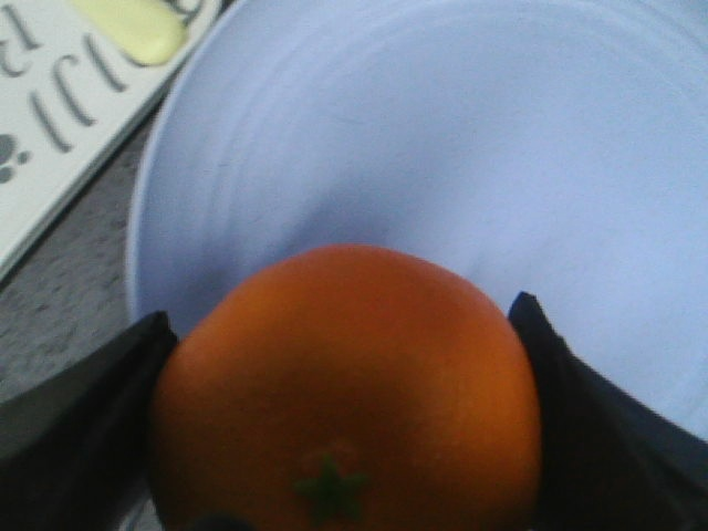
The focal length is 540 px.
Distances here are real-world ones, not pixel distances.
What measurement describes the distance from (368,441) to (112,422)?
0.124 feet

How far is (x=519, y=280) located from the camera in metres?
0.18

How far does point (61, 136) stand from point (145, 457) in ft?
0.48

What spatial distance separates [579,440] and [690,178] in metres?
0.14

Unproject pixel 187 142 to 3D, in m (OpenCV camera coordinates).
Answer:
(-0.052, -0.030, 0.168)

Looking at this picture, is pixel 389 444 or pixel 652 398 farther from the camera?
pixel 652 398

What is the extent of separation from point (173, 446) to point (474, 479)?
0.05 metres

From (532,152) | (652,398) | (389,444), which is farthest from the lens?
(532,152)

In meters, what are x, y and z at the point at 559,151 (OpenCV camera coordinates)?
(0.070, -0.031, 0.187)

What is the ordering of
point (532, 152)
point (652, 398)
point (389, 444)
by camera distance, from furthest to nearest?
point (532, 152) > point (652, 398) > point (389, 444)

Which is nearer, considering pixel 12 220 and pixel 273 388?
pixel 273 388

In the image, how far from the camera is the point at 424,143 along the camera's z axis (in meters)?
0.19

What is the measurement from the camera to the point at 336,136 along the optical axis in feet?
0.63

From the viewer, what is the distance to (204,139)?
0.17 m

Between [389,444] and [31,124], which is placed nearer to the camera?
[389,444]

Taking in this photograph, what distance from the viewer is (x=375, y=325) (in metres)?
0.09

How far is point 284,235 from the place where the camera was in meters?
0.18

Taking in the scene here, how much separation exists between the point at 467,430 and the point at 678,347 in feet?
0.41

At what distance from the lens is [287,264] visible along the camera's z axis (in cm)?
10.0

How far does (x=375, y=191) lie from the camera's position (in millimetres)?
187

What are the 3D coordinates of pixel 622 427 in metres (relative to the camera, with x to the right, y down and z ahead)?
(0.037, 0.026, 0.075)

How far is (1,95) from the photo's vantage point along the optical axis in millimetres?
201

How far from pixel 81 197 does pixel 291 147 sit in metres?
0.08
